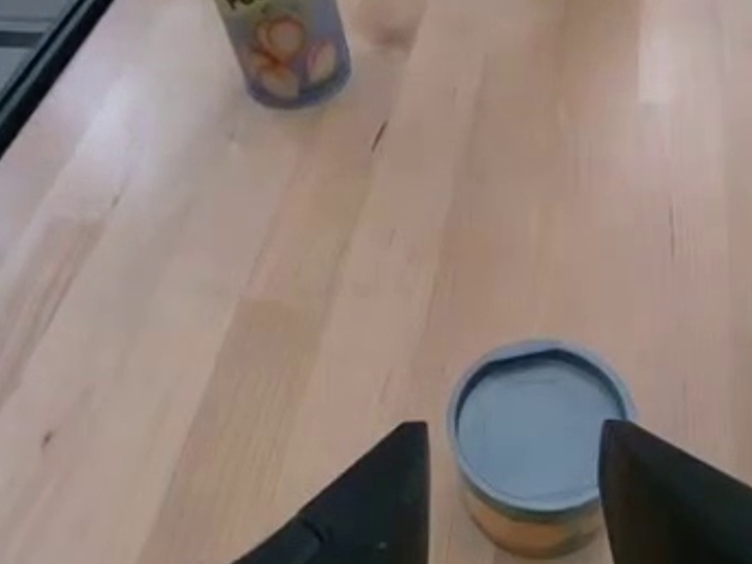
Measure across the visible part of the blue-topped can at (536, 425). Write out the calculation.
Actual size ≈ 8.0 cm
Edge pixels: (501, 547), (560, 344)
Size in the image = √((560 − 501)² + (547 − 344)²) = 211 px
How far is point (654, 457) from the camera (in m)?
0.088
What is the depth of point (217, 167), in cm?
40.8
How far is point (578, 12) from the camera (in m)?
0.461
